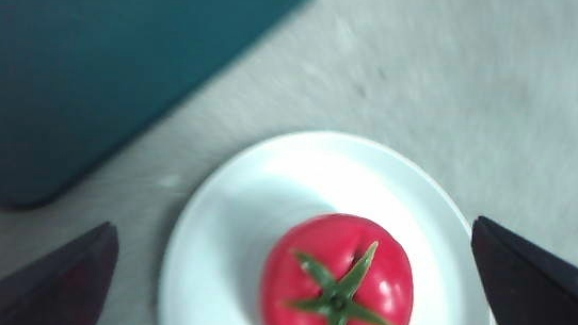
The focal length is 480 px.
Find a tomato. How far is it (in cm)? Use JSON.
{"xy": [337, 275], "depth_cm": 23.0}
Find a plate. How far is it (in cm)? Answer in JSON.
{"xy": [290, 179], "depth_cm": 30.7}
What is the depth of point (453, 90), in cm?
37.1
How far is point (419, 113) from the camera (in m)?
0.355
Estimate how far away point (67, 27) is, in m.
0.323
